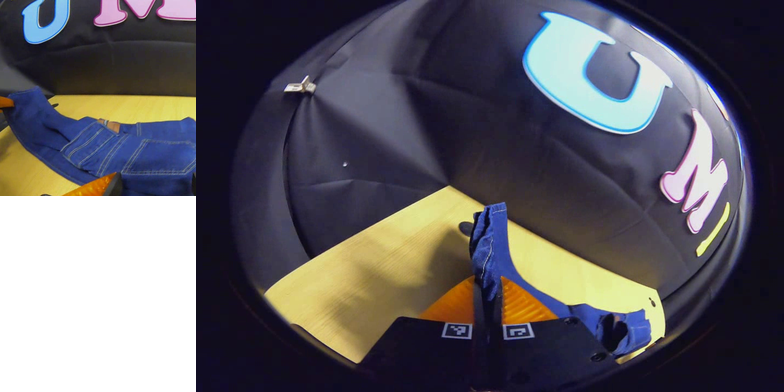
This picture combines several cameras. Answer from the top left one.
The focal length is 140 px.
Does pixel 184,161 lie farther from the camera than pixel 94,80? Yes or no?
No.
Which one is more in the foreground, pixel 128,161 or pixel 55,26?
Pixel 128,161.
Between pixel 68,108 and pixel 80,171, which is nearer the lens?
Pixel 80,171.
